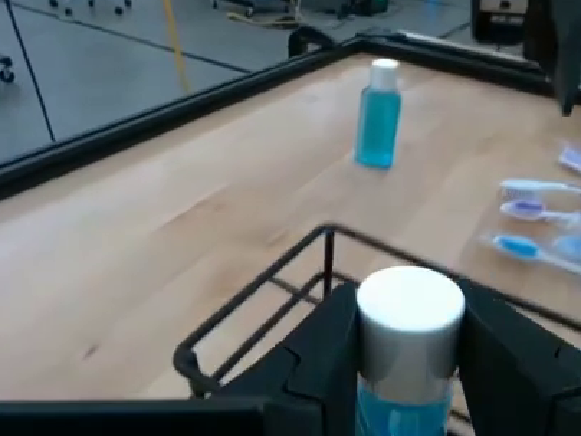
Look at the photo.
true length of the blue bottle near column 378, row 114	0.091 m
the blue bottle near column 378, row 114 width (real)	0.034 m
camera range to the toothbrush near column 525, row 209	0.359 m
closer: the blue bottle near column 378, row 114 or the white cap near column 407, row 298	The white cap
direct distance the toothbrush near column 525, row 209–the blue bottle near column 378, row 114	0.141 m
